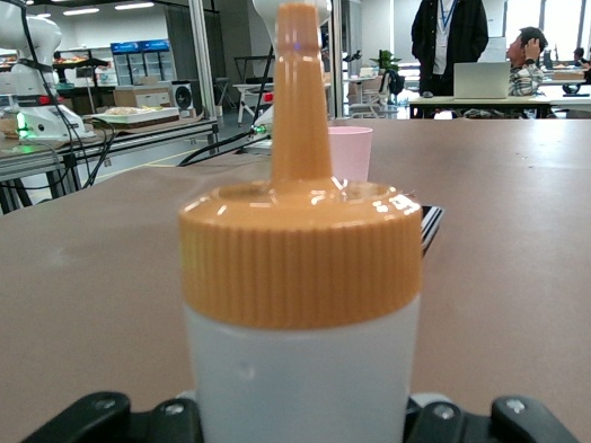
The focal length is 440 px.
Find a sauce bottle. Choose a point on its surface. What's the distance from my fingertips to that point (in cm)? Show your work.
Where the fingertips would meet: at (322, 370), depth ≈ 16.4 cm
Sauce bottle: at (302, 311), depth ≈ 8.0 cm
Forward = object depth − fingertip depth = 8.0 − 16.4 = -8.4 cm
Right of the fingertips ≈ 0.2 cm
Down from the fingertips ≈ -4.1 cm
Total distance = √(forward² + right² + down²) = √((-8.4)² + 0.2² + (-4.1)²) = 9.3 cm
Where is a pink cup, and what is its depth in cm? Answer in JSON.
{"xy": [351, 154], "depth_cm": 49.4}
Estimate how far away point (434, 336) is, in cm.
32.4
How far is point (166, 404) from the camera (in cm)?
10.8
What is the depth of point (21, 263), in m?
0.47
